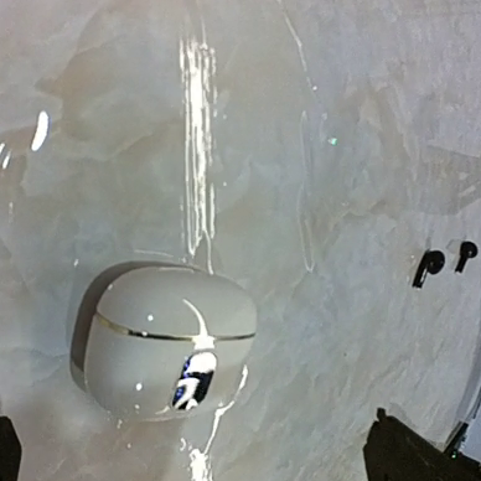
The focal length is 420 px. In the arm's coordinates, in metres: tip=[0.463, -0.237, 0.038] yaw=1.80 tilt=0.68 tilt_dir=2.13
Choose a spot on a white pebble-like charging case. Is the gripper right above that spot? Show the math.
White pebble-like charging case: pixel (172, 331)
Going straight down, the gripper lands at: (150, 412)
Offset right in the image ≈ 0.007 m
Offset up in the image ≈ 0.023 m
Image right, in the arm's axes = (cos(yaw), sin(yaw)) = (cos(1.80), sin(1.80)) = (-0.227, 0.974)
Image up, in the arm's axes = (-sin(yaw), cos(yaw)) = (-0.974, -0.227)
Move = offset right × image right + offset up × image up = 0.007 × (-0.227, 0.974) + 0.023 × (-0.974, -0.227) = (-0.024, 0.002) m
Goal = tip + move = (0.463, -0.237) + (-0.024, 0.002) = (0.439, -0.235) m
Length of the move = √((-0.024)² + 0.002²) = 0.024 m
Lined up (within 0.02 m)? 0.024 ≥ 0.02, so no
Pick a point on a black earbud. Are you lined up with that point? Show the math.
Black earbud: pixel (432, 265)
Going straight down, the gripper lands at: (150, 412)
Offset right in the image ≈ 0.229 m
Offset up in the image ≈ -0.008 m, ignoring height (the point only appears above the landing spot because of the viewpoint)
Image right, in the arm's axes = (cos(yaw), sin(yaw)) = (cos(1.80), sin(1.80)) = (-0.227, 0.974)
Image up, in the arm's axes = (-sin(yaw), cos(yaw)) = (-0.974, -0.227)
Move = offset right × image right + offset up × image up = 0.229 × (-0.227, 0.974) + (-0.008) × (-0.974, -0.227) = (-0.044, 0.225) m
Goal = tip + move = (0.463, -0.237) + (-0.044, 0.225) = (0.419, -0.012) m
Length of the move = √((-0.044)² + 0.225²) = 0.229 m
Lined up (within 0.02 m)? 0.229 ≥ 0.02, so no
